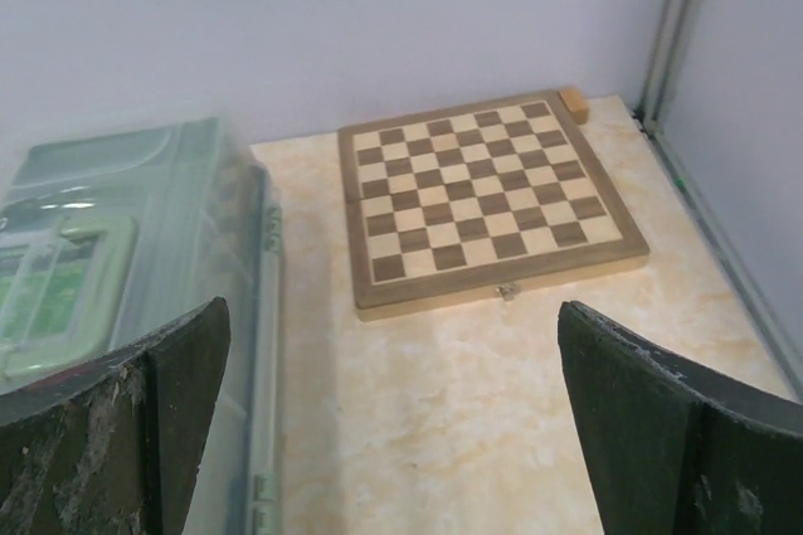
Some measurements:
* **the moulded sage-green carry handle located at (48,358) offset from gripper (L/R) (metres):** 0.19 left
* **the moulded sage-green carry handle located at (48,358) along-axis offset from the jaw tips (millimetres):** 58
